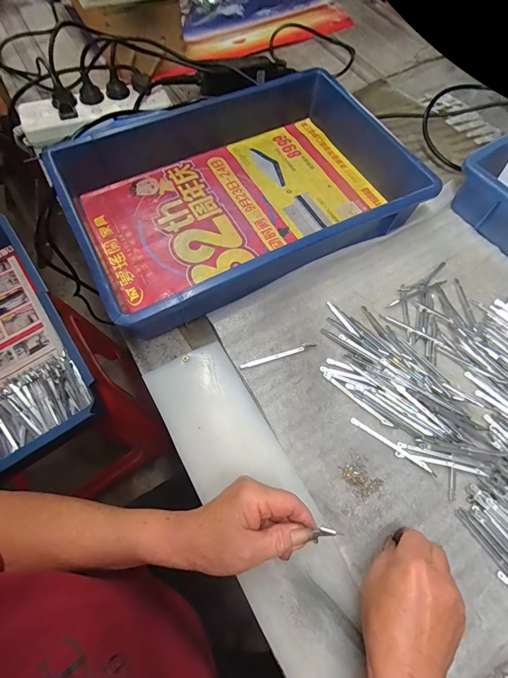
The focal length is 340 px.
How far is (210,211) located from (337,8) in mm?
584

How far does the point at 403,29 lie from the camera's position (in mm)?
669

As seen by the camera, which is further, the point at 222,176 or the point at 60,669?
the point at 222,176

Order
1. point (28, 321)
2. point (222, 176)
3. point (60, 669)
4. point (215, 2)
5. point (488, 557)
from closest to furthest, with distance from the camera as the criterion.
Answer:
point (60, 669) < point (488, 557) < point (222, 176) < point (28, 321) < point (215, 2)

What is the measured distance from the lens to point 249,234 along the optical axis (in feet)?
1.505

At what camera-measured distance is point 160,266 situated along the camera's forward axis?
0.431 metres

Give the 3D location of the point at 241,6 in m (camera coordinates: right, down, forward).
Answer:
(-0.026, -0.686, 0.694)

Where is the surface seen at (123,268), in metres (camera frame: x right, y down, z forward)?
(-0.166, -0.090, 0.427)

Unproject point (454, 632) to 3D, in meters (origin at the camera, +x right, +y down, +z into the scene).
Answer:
(0.142, 0.209, 0.239)

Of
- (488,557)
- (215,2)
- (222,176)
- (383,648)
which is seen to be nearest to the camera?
(383,648)

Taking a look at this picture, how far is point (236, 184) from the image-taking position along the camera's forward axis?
491 millimetres

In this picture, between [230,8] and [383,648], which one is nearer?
[383,648]

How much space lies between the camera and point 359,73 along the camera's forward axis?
2.021ft

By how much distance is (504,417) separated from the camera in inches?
14.52

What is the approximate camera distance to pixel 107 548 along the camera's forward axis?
256 millimetres

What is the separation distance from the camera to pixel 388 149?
0.453 m

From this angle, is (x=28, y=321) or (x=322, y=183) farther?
(x=28, y=321)

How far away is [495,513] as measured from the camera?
0.324 meters

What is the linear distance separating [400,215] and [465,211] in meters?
0.126

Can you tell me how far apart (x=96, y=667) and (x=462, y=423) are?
1.215ft

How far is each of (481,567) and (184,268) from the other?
1.448ft

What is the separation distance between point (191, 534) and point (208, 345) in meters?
0.193

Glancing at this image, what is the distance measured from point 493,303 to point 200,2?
0.801 m
